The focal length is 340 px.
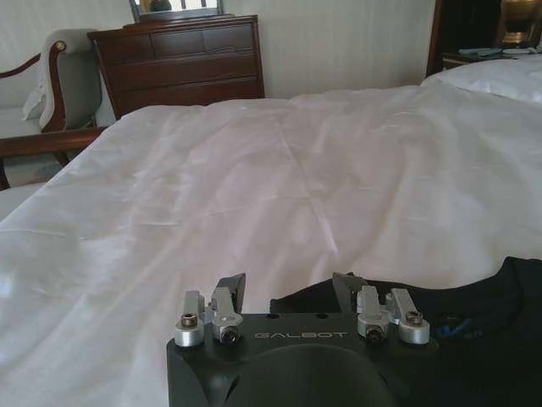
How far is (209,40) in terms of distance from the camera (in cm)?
236.2

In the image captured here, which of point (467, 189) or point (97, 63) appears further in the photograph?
point (97, 63)

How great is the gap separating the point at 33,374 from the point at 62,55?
236.5cm

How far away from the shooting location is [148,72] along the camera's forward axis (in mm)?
2398

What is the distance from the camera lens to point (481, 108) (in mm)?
819

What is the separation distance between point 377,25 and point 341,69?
450mm

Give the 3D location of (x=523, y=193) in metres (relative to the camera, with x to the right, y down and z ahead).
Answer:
(0.358, -0.014, 0.471)

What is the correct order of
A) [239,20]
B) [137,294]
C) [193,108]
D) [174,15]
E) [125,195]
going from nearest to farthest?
[137,294] < [125,195] < [193,108] < [239,20] < [174,15]

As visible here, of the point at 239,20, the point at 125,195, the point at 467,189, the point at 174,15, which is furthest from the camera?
the point at 174,15

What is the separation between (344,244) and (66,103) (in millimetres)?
2457

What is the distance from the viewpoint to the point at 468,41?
2.774 metres

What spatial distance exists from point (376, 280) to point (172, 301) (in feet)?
0.694

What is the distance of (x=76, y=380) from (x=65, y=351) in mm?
38

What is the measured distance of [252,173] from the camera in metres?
0.604

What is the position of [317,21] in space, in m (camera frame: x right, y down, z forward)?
(0.387, -1.508, 2.794)

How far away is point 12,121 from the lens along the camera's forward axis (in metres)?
2.290

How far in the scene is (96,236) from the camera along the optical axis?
479mm

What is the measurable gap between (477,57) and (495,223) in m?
1.640

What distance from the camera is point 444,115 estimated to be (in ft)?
2.654

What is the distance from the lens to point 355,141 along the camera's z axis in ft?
2.316

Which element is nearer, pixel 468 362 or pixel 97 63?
pixel 468 362

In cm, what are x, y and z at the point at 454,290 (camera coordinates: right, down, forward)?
(18.1, 8.6, 32.8)
